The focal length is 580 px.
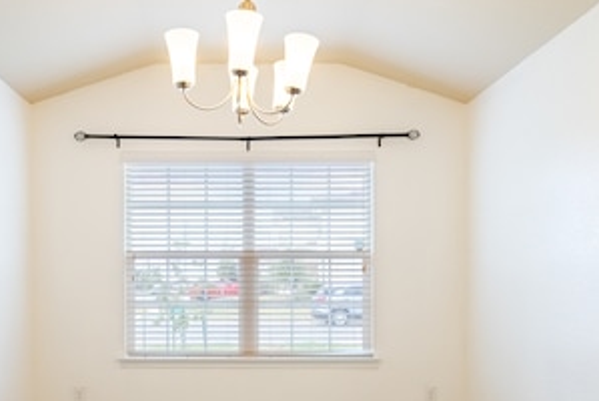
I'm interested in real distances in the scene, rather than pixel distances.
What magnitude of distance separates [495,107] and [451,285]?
3.79ft

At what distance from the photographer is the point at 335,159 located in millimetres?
4071

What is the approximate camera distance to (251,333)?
3872 mm

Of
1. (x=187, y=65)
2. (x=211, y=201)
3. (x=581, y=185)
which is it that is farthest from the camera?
(x=211, y=201)

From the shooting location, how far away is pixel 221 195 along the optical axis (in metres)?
3.98

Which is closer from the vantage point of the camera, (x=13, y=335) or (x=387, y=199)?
(x=13, y=335)

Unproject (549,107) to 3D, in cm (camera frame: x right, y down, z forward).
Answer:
(122, -43, 316)

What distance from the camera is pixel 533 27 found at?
3105 millimetres

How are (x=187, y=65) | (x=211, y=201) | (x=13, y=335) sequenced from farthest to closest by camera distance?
1. (x=211, y=201)
2. (x=13, y=335)
3. (x=187, y=65)

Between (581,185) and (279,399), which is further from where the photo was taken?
(279,399)

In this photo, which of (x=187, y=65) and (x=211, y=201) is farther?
(x=211, y=201)

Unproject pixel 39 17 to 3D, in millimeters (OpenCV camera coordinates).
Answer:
(-1307, -899, 2948)

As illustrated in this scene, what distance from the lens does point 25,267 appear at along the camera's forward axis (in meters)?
3.61

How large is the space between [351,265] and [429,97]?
1.24 m

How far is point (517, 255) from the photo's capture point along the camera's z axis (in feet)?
11.0

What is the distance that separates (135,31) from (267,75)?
1010 millimetres

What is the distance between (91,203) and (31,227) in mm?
428

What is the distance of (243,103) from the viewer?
2.23 metres

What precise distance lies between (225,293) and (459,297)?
1.58 m

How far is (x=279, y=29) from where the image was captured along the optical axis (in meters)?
3.45

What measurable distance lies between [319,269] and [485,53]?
5.25 ft

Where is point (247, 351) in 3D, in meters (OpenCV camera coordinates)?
(-0.36, 1.03, 3.84)

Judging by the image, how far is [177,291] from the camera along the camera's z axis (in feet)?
12.6
